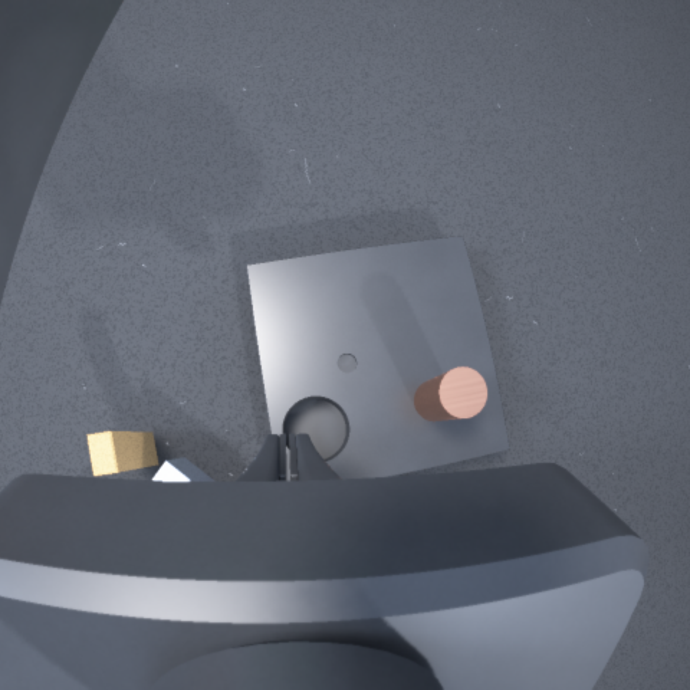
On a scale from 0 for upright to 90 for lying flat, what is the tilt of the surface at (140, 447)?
Around 0°
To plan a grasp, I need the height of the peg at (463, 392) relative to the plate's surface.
Around 4.6 centimeters
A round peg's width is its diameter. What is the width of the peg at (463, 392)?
Around 2.1 centimeters
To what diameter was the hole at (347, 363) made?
Around 1.0 centimeters
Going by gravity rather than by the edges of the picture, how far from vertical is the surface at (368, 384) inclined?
Around 90°
